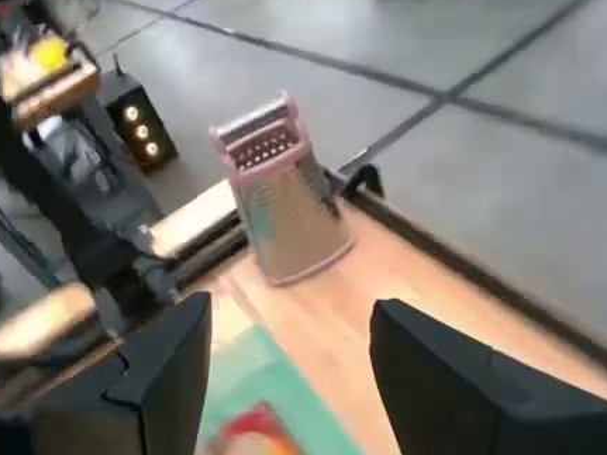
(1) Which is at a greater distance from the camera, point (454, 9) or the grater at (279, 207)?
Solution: That's point (454, 9).
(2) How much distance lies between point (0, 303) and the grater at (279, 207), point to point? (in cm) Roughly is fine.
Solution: roughly 216 cm
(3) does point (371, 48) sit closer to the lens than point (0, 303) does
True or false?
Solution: false
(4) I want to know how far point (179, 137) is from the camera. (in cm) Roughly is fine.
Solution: About 278 cm.
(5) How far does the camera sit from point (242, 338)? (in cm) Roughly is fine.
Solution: I'd say 61 cm.
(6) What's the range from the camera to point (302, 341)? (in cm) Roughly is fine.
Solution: The camera is 59 cm from point (302, 341).
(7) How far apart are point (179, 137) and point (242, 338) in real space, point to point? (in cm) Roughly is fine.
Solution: I get 238 cm.
